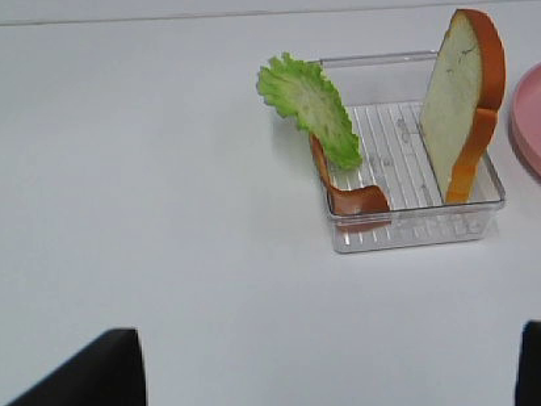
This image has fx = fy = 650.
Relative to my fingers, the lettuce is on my left.
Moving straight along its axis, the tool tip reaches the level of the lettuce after forty-three centimetres.
